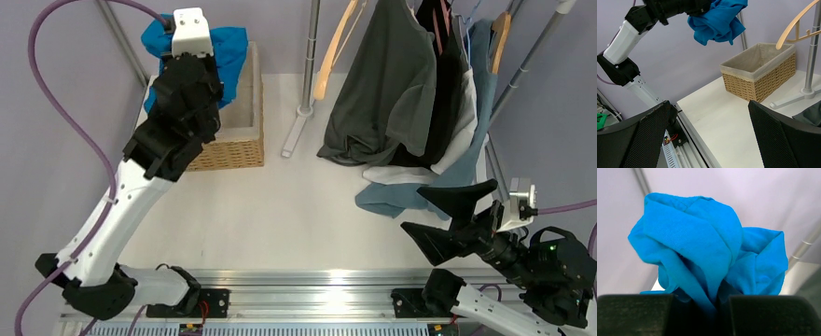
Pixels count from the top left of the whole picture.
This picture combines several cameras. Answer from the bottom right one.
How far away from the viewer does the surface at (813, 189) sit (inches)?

17.9 inches

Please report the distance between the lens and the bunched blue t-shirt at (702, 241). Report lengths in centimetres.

8.4 centimetres

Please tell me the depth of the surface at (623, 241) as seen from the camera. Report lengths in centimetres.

51.0 centimetres

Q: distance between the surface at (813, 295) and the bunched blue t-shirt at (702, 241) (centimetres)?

61.9 centimetres

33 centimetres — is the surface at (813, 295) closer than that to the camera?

no

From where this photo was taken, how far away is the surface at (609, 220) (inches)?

17.4 inches

